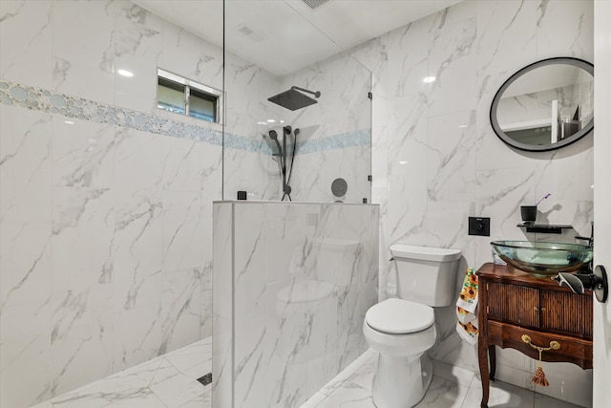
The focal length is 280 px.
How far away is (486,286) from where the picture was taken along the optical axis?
1.58 meters

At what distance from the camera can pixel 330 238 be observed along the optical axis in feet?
6.40

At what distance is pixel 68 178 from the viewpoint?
181cm

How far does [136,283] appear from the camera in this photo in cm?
212

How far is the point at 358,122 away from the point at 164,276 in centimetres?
200

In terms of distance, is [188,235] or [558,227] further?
[188,235]

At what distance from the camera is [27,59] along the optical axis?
1.66 meters

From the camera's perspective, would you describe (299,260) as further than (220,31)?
No

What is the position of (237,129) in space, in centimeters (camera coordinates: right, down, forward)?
(-36, -39, 150)

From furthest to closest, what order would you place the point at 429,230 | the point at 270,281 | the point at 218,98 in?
the point at 218,98 > the point at 429,230 > the point at 270,281

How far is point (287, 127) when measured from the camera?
1.70 meters

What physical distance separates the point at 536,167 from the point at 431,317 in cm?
115

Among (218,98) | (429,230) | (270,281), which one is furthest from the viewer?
(218,98)

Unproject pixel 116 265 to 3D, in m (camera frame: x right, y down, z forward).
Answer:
(-1.34, 0.44, 2.03)

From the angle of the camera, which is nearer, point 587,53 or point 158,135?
point 587,53

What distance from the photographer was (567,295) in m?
1.38

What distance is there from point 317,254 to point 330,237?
0.18 meters

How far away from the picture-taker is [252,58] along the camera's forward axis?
5.09ft

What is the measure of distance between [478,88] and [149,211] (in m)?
2.57

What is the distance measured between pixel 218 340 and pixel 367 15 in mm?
2415

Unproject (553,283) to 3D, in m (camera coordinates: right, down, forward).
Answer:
(1.22, 0.39, 1.40)

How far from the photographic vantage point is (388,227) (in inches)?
93.9

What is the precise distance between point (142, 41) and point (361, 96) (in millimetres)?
1743
